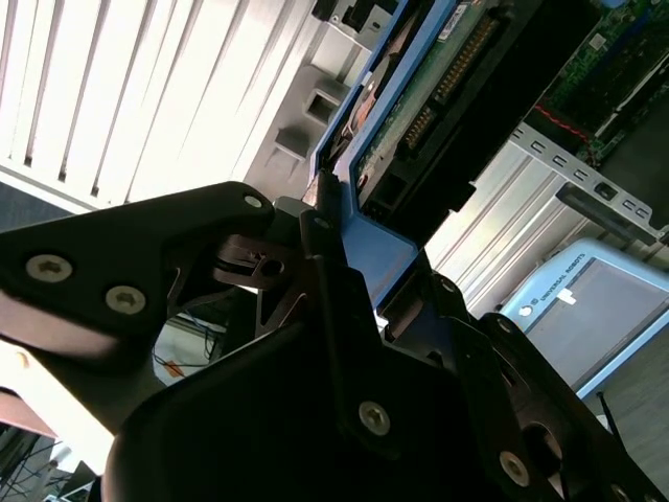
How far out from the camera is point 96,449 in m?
0.064

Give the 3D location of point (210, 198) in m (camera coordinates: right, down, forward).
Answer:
(-0.030, -0.012, 0.102)

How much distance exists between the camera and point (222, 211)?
9.9 centimetres

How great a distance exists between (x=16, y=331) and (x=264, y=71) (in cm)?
42.6

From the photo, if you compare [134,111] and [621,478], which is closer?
[621,478]

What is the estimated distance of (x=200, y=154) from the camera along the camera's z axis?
48.6 cm

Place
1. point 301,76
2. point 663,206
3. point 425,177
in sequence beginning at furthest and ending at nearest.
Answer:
1. point 301,76
2. point 663,206
3. point 425,177

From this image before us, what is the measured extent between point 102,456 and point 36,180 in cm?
56.3

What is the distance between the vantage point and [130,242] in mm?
79

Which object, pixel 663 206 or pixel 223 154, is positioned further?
pixel 223 154

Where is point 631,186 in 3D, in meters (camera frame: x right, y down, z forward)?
(0.301, -0.062, 0.413)

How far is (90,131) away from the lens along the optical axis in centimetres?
47.2

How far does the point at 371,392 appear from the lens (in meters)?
0.070

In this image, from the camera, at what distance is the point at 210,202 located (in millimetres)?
100

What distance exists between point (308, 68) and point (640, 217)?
33.6 cm

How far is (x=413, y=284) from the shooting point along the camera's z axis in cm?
13.2

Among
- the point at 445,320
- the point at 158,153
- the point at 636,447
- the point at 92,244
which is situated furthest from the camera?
the point at 636,447

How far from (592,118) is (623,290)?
0.914ft

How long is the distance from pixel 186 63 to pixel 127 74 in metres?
0.067

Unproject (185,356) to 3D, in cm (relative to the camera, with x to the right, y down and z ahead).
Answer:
(-57.1, 41.6, 159.4)

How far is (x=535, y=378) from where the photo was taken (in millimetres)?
105

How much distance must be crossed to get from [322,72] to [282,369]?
41.7cm

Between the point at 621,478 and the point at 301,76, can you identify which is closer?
the point at 621,478
